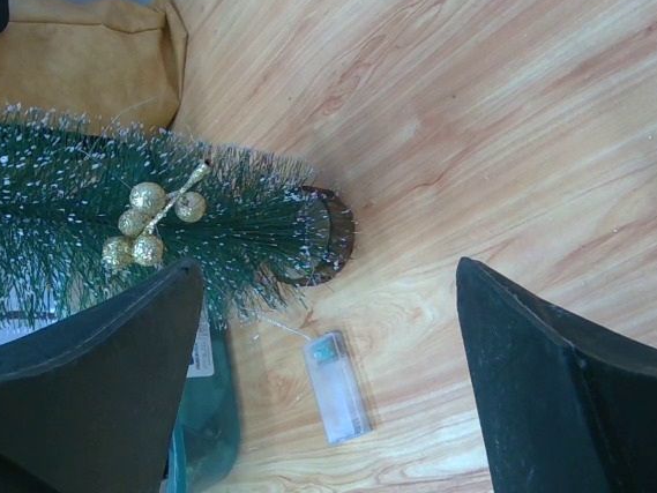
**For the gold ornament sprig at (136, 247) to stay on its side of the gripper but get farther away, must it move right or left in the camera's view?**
left

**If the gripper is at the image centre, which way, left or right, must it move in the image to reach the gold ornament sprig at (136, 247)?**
left

